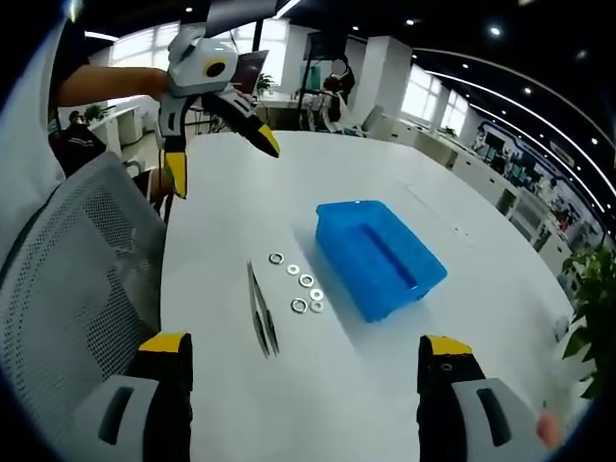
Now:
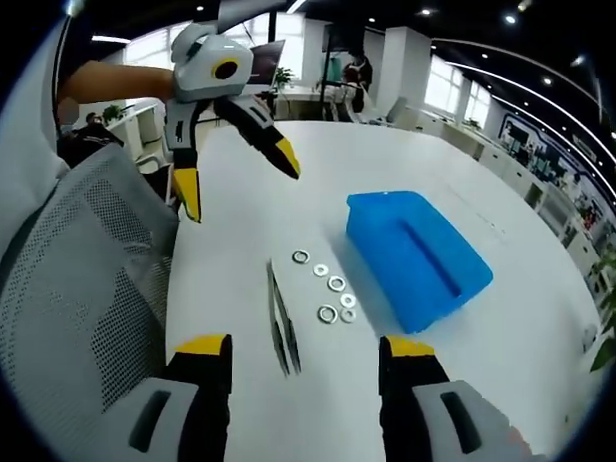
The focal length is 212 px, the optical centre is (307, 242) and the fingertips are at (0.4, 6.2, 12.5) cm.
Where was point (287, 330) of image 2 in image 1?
[266, 319]
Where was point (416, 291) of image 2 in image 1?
[373, 284]
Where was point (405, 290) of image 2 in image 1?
[364, 284]
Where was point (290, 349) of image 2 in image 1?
[269, 335]
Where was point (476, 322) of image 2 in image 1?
[435, 313]
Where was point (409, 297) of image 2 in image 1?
[368, 290]
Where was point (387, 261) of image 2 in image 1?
[349, 261]
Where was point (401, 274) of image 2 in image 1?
[361, 271]
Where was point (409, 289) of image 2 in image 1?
[368, 283]
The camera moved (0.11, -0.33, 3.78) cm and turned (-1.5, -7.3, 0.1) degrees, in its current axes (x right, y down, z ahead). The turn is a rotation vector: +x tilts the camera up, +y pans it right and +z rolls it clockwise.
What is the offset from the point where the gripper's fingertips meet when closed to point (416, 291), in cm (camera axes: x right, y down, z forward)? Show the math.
In image 1: (373, 284)
Lens distortion: too large to triangulate
Depth ≈ 15.7 cm
Right of the camera ≈ 9.1 cm
Down from the camera ≈ 4.1 cm
Offset = (right, down, depth) − fingertips = (9.1, 4.1, 15.7) − (0.4, 6.2, 12.5) = (8.7, -2.1, 3.2) cm
Between the fingers? no
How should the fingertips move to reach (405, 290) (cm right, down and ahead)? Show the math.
In image 1: (364, 284)
Lens distortion: too large to triangulate
Depth ≈ 17.2 cm
Right of the camera ≈ 8.7 cm
Down from the camera ≈ 4.3 cm
Offset = (right, down, depth) − fingertips = (8.7, 4.3, 17.2) − (0.4, 6.2, 12.5) = (8.3, -1.9, 4.7) cm
Between the fingers? no
